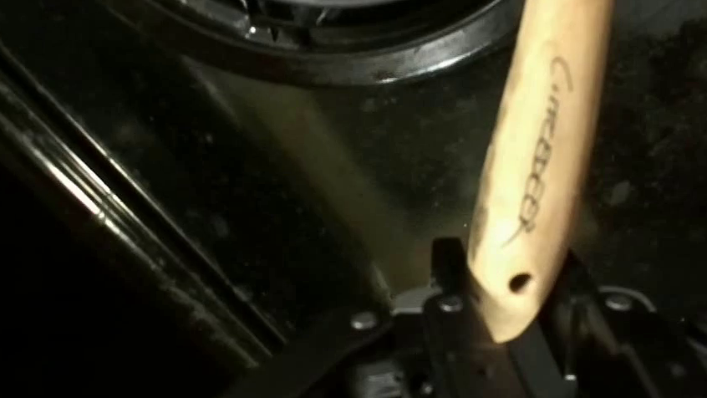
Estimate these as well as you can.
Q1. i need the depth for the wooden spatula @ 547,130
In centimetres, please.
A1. 13.1 centimetres

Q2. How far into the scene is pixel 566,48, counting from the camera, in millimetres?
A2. 127 millimetres

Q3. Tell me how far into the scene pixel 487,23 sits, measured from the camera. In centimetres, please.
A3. 22.2 centimetres

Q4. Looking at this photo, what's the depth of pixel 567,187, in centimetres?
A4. 13.4 centimetres

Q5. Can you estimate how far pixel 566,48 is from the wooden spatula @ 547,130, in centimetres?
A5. 1.7 centimetres

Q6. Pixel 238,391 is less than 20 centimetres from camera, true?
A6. Yes

